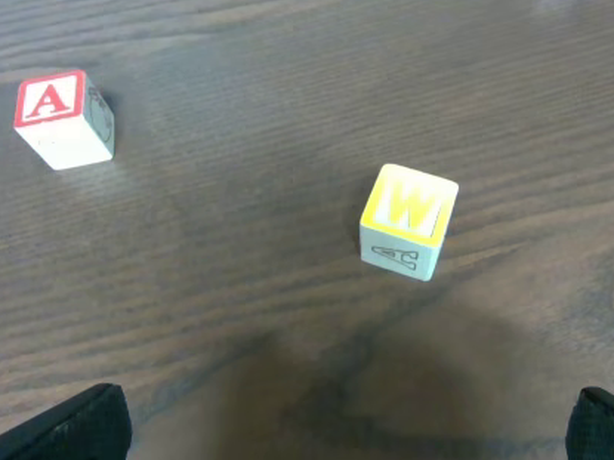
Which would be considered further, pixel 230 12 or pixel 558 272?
pixel 230 12

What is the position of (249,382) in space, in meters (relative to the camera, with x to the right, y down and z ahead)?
(-0.021, 0.057, 0.180)

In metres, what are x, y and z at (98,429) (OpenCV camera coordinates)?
(-0.037, 0.036, 0.088)

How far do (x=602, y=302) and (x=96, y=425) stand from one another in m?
0.178

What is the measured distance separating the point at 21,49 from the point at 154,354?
0.211 m

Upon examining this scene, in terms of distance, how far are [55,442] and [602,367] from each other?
0.174 meters

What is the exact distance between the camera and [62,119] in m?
0.216

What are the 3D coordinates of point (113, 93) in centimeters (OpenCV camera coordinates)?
(-10.2, -7.2, 26.4)

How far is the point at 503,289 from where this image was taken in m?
0.185

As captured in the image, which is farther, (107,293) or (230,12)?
(230,12)

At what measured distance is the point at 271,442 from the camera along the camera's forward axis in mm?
169

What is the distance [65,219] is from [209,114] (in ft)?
0.275

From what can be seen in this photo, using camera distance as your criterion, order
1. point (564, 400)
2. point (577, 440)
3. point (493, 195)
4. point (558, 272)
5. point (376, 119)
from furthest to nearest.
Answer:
point (376, 119) > point (493, 195) > point (558, 272) > point (564, 400) > point (577, 440)

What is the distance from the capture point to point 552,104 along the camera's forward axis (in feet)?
0.748

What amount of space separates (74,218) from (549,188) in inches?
8.43

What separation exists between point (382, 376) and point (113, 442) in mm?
105

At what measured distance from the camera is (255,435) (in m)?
0.170

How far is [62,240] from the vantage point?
0.726ft

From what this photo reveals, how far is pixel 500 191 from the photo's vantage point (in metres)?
0.207

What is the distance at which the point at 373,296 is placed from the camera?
0.191m

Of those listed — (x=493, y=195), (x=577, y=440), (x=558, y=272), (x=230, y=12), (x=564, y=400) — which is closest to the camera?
(x=577, y=440)

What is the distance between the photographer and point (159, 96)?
25.9cm

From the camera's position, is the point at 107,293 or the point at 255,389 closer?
the point at 255,389
